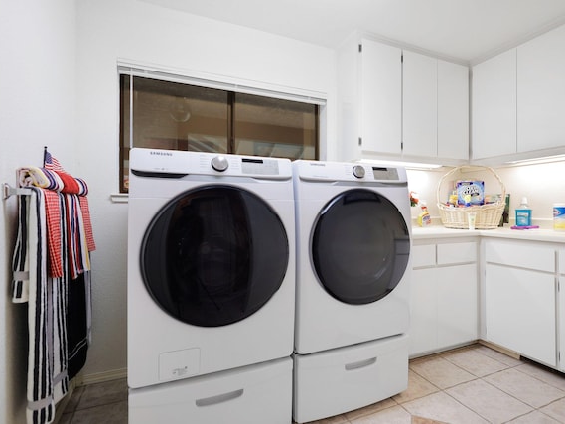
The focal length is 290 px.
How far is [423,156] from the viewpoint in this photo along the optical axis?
2.35m

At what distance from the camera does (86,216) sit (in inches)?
60.0

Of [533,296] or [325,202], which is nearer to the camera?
[325,202]

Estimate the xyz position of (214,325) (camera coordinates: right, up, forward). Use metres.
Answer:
(-0.27, -0.46, 1.18)

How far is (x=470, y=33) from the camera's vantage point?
6.93 feet

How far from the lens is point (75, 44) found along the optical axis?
1745mm

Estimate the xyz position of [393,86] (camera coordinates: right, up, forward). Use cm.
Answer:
(88, 98, 223)

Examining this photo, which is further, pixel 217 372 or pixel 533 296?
pixel 533 296

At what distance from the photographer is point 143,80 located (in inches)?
77.9

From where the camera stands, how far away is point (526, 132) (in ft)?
6.91

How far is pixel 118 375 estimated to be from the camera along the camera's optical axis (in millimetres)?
1832

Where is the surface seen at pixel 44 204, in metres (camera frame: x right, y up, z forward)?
(-0.84, 0.03, 1.06)

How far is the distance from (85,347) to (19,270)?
66 cm

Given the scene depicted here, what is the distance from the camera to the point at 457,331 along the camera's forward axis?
201 centimetres

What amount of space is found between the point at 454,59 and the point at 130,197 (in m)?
2.79

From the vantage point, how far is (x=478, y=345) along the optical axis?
7.04ft

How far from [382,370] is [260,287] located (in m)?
0.83

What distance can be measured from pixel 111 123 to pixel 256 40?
3.88 ft

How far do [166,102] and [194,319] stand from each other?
1.55 metres

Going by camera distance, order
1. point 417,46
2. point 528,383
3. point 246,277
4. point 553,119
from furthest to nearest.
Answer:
point 417,46
point 553,119
point 528,383
point 246,277

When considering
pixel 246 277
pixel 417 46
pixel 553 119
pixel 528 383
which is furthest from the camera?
pixel 417 46

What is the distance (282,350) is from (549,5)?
8.77ft
